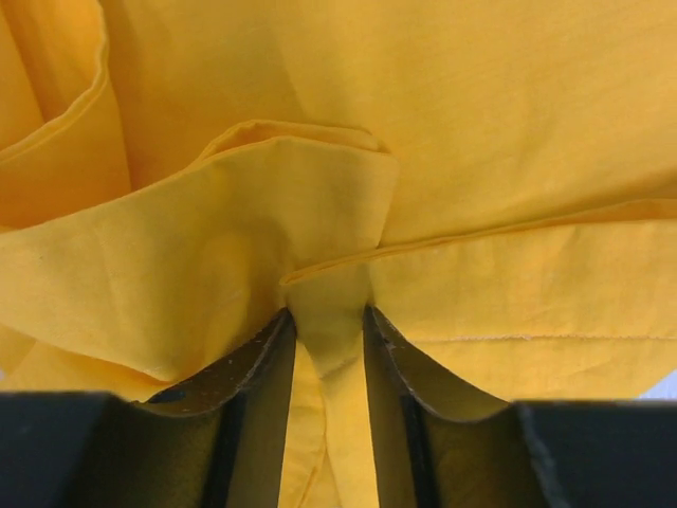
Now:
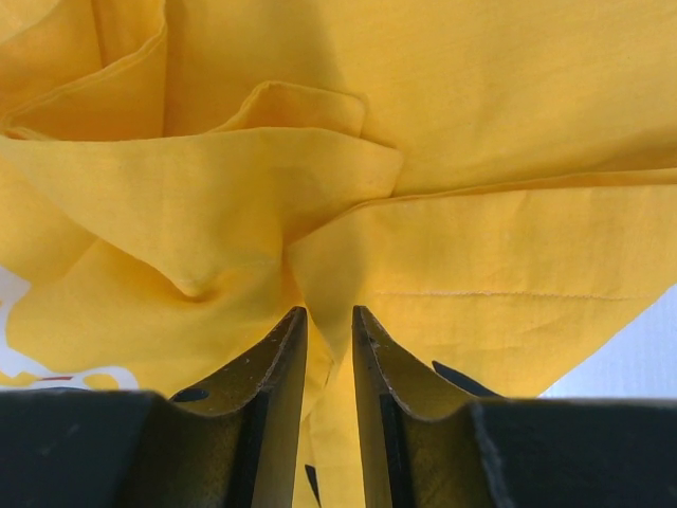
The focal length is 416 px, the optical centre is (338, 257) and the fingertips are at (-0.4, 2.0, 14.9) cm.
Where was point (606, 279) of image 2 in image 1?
[667, 319]
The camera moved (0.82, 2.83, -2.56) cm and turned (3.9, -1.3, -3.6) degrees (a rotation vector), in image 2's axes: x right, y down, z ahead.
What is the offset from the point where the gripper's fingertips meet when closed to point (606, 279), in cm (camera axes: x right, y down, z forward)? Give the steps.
Same point in image 1: (667, 319)
Lens distortion: small
Corrected for the turn = (667, 319) rotated by (-3.9, 1.3, 3.6) degrees = (682, 371)
Parallax in y = 371 − 279 = 92 px
Pixels from centre = 371 − 257 = 114 px
Depth = (focal length × move down − pixels from centre × move ahead) ÷ parallax = (416 × 2.83 − 114 × (-2.56)) ÷ 92 = (1177.28 − (-291.84)) ÷ 92 = 1469.12 ÷ 92 = 16.0 cm
Right of the camera ≈ 10.5 cm
Down from the camera ≈ 0.9 cm
From the fingertips = (right, down, depth) − fingertips = (10.5, 0.9, 16.0) − (-0.4, 2.0, 14.9) = (10.9, -1.1, 1.1) cm
Would closing now pinch that exact spot? no
